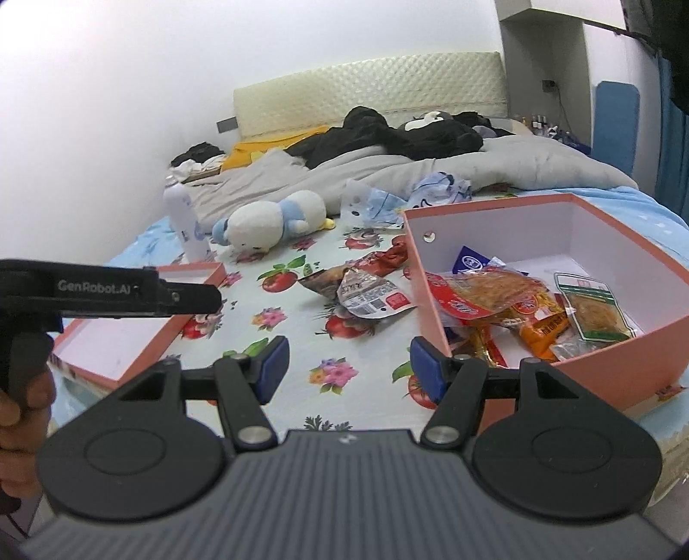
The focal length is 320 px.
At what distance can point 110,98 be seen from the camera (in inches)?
48.06

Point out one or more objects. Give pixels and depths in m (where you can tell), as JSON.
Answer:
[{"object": "box", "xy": [637, 356]}, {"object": "green-edged clear packet", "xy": [593, 309]}, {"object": "packets", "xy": [366, 287], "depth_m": 0.462}, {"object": "orange packet", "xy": [499, 293], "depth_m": 0.361}]

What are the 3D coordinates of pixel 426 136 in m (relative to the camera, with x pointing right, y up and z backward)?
(0.251, 0.424, -0.956)

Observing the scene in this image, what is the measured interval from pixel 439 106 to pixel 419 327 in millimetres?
1809

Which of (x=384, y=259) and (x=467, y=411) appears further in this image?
(x=384, y=259)

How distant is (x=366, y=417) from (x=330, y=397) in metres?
0.051

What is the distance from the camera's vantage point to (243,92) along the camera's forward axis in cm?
185.6

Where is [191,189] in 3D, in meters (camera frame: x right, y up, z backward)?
(-0.656, 0.326, -1.190)

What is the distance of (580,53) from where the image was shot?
116.1cm

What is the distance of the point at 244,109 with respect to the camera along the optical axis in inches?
75.17

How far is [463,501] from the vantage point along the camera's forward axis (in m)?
0.038

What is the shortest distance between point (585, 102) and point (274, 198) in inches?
73.26

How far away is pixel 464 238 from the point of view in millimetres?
486

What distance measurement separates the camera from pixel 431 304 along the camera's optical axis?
26.5 centimetres

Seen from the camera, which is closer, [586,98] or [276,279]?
[276,279]

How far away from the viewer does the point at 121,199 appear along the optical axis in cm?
141.2

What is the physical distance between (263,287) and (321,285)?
0.144 metres

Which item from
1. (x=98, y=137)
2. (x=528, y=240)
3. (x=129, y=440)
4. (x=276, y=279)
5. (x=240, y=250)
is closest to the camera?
(x=129, y=440)
